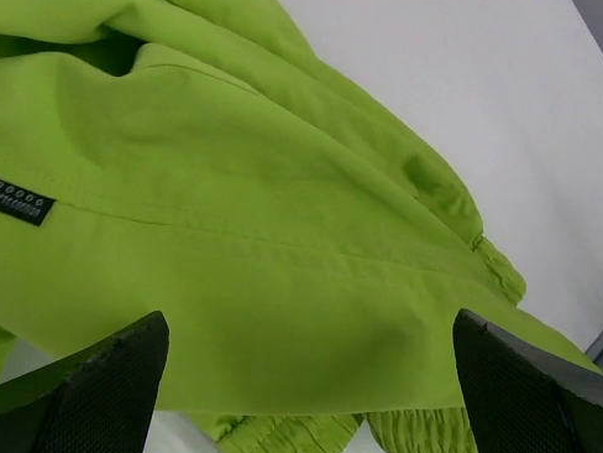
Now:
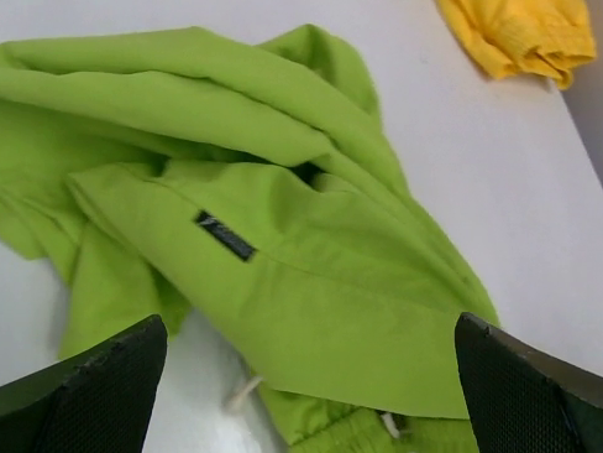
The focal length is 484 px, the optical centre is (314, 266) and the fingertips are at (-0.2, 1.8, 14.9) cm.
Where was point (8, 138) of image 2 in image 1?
out of view
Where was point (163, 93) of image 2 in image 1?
out of view
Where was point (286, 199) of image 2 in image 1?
[80, 104]
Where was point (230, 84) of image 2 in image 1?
out of view
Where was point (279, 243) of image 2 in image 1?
[92, 180]
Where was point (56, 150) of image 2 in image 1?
out of view
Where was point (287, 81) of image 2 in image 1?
out of view
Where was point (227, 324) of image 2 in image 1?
[39, 331]
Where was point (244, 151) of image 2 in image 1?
out of view
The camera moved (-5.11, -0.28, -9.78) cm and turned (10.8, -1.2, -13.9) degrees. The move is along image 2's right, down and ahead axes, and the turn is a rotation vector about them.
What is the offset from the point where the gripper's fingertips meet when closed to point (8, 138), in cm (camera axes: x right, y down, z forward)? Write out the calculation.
In image 1: out of view, so can't triangulate
Estimated depth ≈ 28.9 cm
Right of the camera ≈ -18.5 cm
Down from the camera ≈ -7.8 cm
From the fingertips = (right, down, depth) - fingertips = (-18.5, -7.8, 28.9) - (-0.2, 1.8, 14.9) = (-18.3, -9.6, 14.0) cm
Is that point where the fingertips would close? no
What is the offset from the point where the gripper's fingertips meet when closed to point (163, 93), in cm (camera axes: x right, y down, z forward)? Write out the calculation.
In image 1: out of view, so can't triangulate
Estimated depth ≈ 26.8 cm
Right of the camera = (x - centre x) × depth / focal length = (163 - 314) × 26.8 / 484 = -8.4 cm
Down from the camera = (y - centre y) × depth / focal length = (93 - 266) × 26.8 / 484 = -9.6 cm
From the fingertips = (right, down, depth) - fingertips = (-8.4, -9.6, 26.8) - (-0.2, 1.8, 14.9) = (-8.2, -11.4, 11.9) cm
Is that point where the fingertips would close? no
